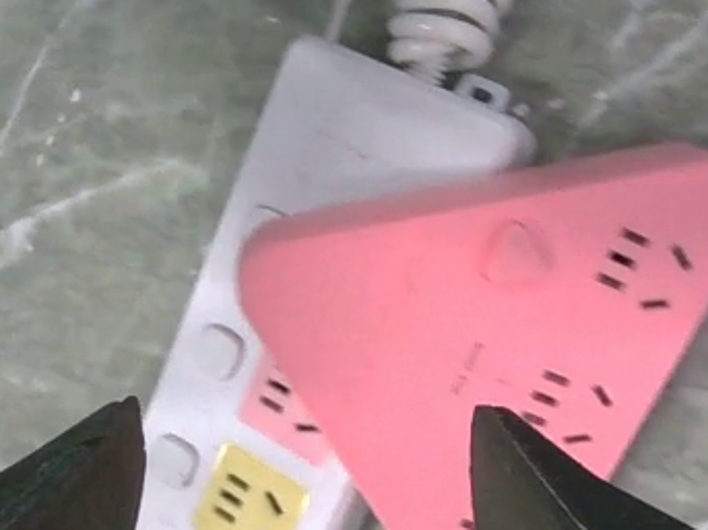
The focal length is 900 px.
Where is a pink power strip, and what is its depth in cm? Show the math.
Position in the image: (510, 289)
Edges: (344, 206), (638, 430)
Size in the image = √((638 - 344)² + (430 - 206)²) = 370 px
Physical size ≈ 10.1 cm
Distance = focal length × physical size / size in the image = 900 × 10.1 / 370 = 24.6 cm
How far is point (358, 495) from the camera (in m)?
0.28
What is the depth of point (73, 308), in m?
0.35
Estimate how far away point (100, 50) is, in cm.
34.0
